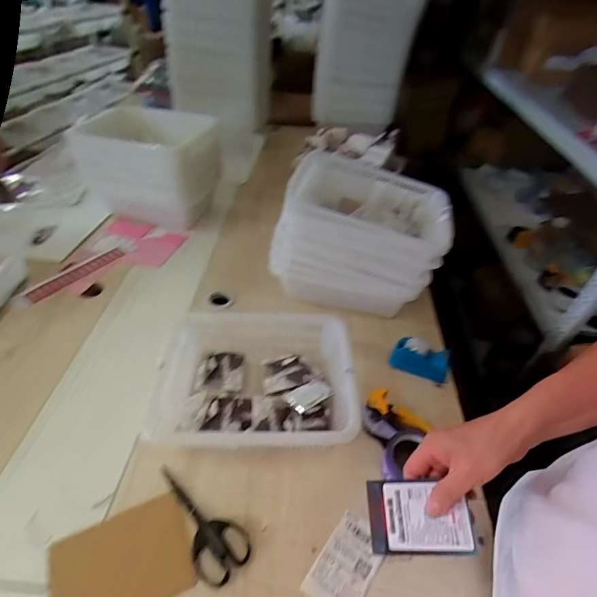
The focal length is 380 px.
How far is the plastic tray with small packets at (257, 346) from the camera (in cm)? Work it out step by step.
Edge pixels: (149, 405), (360, 404)
True size across the view ≈ 39.1 cm
Apparent size = √((360 - 149)² + (405 - 404)²) = 211 px
Depth = focal length × true size / apparent size = 380 × 39.1 / 211 = 70.4 cm
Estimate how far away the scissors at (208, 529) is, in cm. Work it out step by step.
Edge pixels: (167, 469), (206, 584)
True size across the view ≈ 18.9 cm
Apparent size = √((206 - 167)² + (584 - 469)²) = 121 px
Depth = focal length × true size / apparent size = 380 × 18.9 / 121 = 59.4 cm
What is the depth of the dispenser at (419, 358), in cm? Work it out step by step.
Edge pixels: (391, 351), (449, 371)
True size across the view ≈ 12.8 cm
Apparent size = √((449 - 391)² + (371 - 351)²) = 61 px
Depth = focal length × true size / apparent size = 380 × 12.8 / 61 = 79.7 cm
